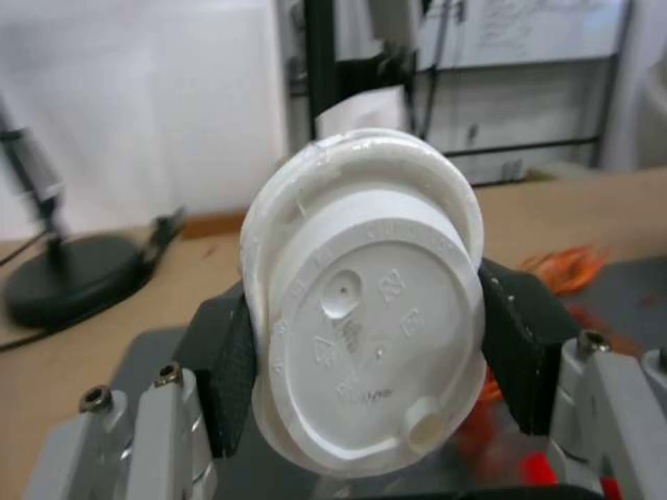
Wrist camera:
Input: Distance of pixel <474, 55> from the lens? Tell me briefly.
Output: From where the picture was taken, pixel <474, 55> is about 87.0 inches away.
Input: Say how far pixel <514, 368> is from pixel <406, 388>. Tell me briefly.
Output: The estimated distance from pixel <406, 388> to pixel <514, 368> is 1.3 inches.
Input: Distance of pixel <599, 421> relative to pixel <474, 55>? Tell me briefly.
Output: Measured in 3D, the distance from pixel <474, 55> to pixel <599, 421> is 99.4 inches.
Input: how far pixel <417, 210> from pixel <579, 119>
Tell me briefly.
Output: The Euclidean distance from pixel <417, 210> to pixel <579, 119> measures 135.3 inches.
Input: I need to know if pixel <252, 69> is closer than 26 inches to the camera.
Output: yes
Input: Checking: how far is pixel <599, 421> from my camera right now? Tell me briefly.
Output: The depth of pixel <599, 421> is 2.8 inches.
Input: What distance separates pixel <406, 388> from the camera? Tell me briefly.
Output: From where the picture was taken, pixel <406, 388> is about 4.5 inches away.
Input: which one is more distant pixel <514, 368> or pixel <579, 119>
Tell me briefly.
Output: Out of pixel <514, 368> and pixel <579, 119>, the one further from the camera is pixel <579, 119>.
